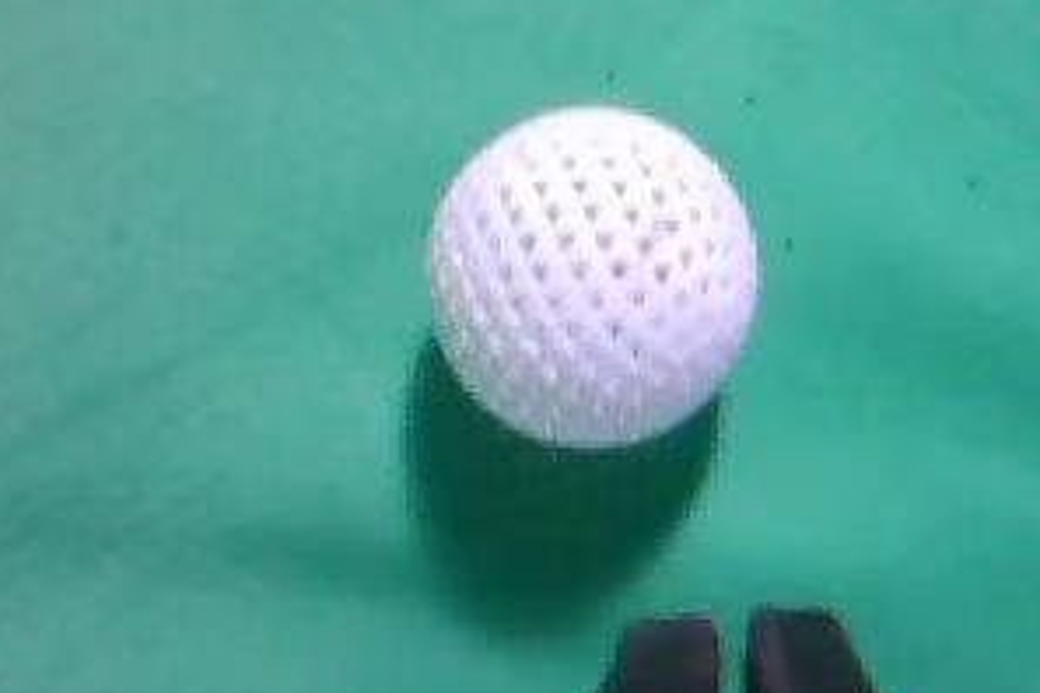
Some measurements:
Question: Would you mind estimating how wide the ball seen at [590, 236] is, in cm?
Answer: 3.8 centimeters

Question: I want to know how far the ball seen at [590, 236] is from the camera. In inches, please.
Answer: 7.5 inches

